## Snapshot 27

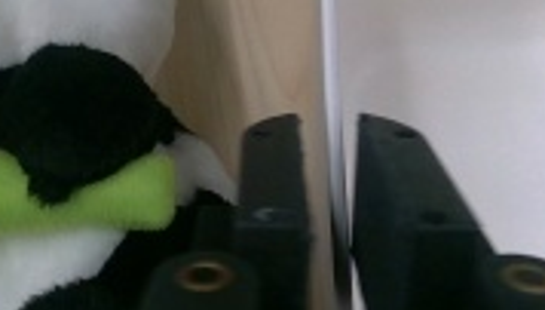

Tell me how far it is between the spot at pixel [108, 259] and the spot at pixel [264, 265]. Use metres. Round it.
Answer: About 0.07 m
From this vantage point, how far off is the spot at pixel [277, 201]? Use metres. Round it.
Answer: About 0.08 m
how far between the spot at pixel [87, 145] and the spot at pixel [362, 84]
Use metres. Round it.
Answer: About 0.14 m
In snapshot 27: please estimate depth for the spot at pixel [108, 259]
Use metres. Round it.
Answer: About 0.14 m
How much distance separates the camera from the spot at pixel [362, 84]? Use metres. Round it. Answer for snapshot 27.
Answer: About 0.25 m
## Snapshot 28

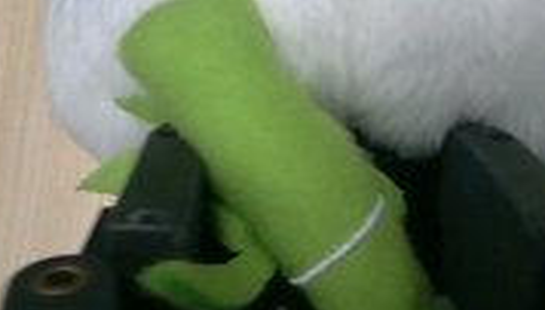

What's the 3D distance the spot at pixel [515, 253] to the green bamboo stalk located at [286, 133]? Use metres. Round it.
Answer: About 0.03 m
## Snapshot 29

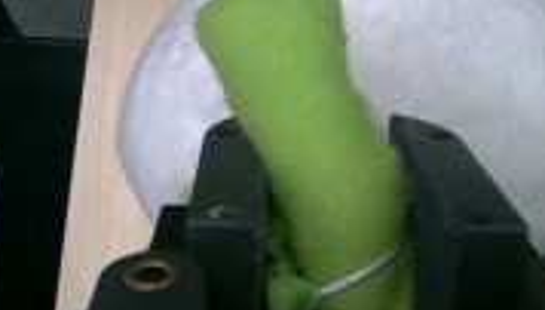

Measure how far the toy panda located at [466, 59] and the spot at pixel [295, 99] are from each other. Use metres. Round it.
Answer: About 0.04 m
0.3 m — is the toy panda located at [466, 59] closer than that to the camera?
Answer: Yes
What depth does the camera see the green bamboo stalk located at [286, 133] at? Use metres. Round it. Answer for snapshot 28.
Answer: About 0.08 m
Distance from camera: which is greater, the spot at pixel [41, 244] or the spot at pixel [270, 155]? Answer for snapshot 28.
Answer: The spot at pixel [41, 244]
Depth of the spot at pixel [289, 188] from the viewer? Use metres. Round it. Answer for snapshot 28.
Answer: About 0.07 m
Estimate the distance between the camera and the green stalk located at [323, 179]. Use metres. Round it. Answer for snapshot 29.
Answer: About 0.09 m
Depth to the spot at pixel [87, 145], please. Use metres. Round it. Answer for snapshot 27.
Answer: About 0.14 m
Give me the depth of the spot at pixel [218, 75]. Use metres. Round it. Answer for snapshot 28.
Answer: About 0.09 m
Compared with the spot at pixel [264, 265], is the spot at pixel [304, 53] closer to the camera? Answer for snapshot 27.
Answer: No
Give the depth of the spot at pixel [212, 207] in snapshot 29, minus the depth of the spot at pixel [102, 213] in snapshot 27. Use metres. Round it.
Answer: -0.06 m
